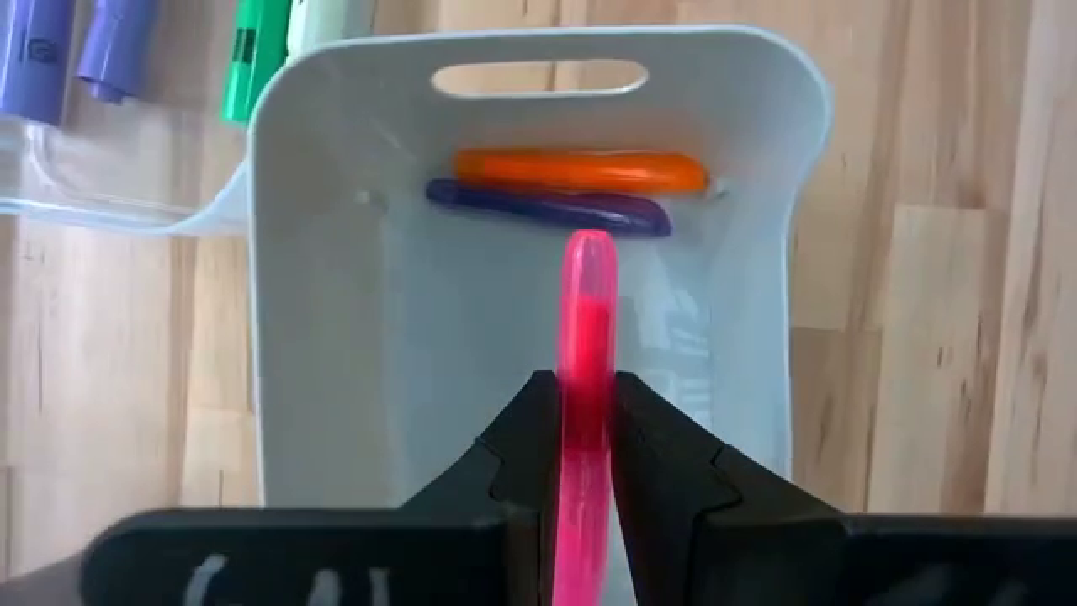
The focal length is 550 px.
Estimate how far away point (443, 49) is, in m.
0.131
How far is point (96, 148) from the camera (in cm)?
21.2
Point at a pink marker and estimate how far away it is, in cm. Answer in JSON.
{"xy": [586, 303], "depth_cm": 9.8}
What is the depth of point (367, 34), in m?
0.208
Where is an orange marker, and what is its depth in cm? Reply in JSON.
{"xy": [579, 172], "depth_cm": 19.8}
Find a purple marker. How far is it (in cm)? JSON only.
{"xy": [547, 206], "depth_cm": 19.9}
